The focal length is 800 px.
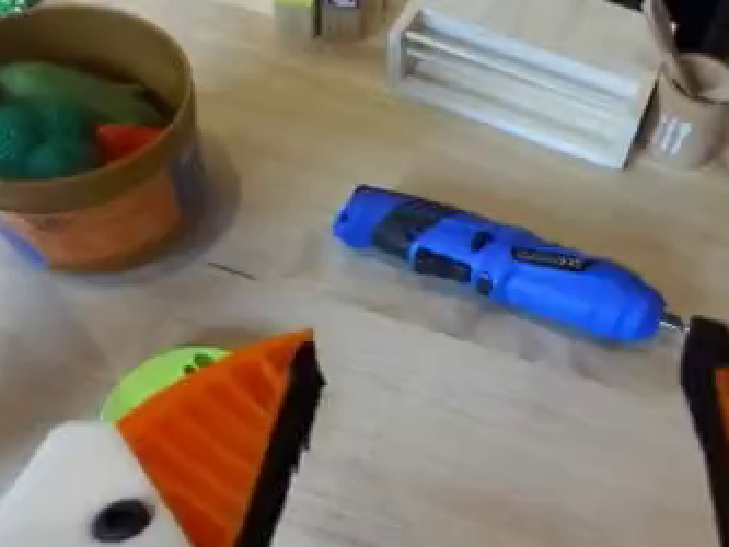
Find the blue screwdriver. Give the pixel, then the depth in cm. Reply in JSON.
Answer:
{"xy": [504, 265], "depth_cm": 46.5}

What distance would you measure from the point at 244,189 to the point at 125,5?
0.206 metres

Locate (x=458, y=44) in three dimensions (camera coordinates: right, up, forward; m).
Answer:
(0.068, 0.164, 0.575)

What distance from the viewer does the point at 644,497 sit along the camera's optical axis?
16.95 inches

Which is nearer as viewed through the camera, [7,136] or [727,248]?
[7,136]

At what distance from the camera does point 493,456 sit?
447 mm

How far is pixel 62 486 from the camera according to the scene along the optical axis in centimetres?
12.9

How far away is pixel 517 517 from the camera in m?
0.428

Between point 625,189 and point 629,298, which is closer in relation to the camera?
point 629,298

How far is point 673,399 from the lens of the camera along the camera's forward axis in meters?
0.462

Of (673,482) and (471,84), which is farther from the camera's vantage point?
(471,84)

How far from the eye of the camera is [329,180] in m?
0.557

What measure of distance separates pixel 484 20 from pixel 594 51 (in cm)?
8.0

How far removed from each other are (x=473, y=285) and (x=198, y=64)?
28.3 cm

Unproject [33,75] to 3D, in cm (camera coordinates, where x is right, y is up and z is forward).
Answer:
(-18.7, 11.4, 49.7)

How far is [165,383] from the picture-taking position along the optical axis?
45.7 cm

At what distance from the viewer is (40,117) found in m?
0.451

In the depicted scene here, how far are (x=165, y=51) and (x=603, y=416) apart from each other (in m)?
0.336
